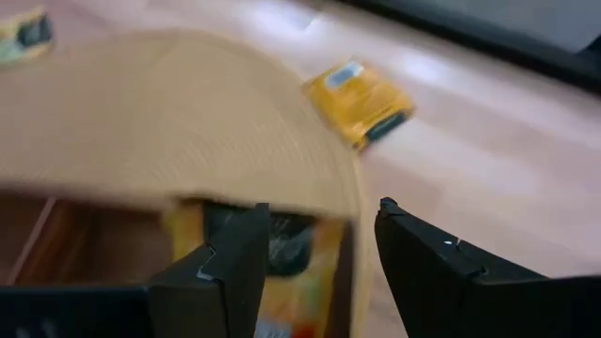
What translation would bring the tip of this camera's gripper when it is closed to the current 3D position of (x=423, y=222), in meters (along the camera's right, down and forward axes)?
(0.025, -0.003, -0.022)

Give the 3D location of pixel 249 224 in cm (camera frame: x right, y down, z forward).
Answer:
(-1.4, 1.6, 8.6)

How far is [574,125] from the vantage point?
24.4cm

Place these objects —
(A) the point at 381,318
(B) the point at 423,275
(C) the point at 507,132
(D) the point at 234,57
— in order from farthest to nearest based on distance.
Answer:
(D) the point at 234,57
(C) the point at 507,132
(A) the point at 381,318
(B) the point at 423,275

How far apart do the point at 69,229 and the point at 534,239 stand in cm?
30.0

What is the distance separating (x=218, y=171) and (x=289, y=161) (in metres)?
0.054

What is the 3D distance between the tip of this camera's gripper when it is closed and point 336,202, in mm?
110

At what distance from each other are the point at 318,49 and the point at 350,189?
0.463 feet

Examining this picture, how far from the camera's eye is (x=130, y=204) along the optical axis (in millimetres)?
217

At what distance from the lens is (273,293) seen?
0.192 m

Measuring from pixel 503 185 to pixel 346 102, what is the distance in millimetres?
132

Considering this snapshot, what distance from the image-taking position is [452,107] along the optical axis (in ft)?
0.830

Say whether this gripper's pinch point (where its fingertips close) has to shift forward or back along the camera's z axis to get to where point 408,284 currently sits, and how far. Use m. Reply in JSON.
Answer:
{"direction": "back", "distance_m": 0.028}

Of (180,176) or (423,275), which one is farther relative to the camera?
(180,176)

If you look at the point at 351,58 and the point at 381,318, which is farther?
the point at 351,58

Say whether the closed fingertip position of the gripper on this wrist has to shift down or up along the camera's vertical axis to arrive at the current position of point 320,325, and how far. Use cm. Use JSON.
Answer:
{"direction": "down", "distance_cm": 7.5}

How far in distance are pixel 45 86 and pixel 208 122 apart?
0.154 meters

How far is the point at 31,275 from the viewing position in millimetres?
172

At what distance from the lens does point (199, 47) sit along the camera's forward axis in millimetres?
283

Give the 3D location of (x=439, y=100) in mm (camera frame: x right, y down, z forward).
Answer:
(117, -57, 256)

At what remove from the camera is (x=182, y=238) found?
8.17 inches

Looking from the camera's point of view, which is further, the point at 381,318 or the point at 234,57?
the point at 234,57

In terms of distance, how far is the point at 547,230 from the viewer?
0.685 ft

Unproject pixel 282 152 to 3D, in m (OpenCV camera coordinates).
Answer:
(-0.013, -0.013, 0.235)

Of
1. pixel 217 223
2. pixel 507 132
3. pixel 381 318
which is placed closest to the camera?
pixel 381 318

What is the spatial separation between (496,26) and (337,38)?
5.55 inches

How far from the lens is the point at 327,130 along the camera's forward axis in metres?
0.242
